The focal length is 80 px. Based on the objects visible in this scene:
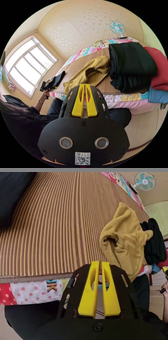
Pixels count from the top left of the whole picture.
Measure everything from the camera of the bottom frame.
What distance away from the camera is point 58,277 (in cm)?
21.5

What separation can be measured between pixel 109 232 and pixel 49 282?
26.7 centimetres

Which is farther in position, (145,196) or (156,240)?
(145,196)

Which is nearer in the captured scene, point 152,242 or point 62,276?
point 62,276

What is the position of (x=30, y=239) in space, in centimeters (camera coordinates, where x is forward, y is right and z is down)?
(19.4, -14.3, -4.5)

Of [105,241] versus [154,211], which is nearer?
[105,241]

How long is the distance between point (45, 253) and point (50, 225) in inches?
3.39

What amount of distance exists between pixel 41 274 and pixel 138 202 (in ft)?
5.164

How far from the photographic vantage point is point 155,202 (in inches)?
53.77

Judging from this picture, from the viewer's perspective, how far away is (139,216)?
0.762m

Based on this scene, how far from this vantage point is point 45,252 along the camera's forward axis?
0.209 metres

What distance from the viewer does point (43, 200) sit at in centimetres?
23.2

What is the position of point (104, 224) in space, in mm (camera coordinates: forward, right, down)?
(356, 88, -147)

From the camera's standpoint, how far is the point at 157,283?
194.0 cm

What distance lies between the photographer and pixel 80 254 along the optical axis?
0.849ft

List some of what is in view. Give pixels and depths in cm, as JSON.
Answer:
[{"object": "brown striped mat", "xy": [57, 217], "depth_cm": 24.7}]

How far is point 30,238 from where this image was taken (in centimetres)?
19.5

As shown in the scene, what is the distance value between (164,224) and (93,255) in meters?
2.393
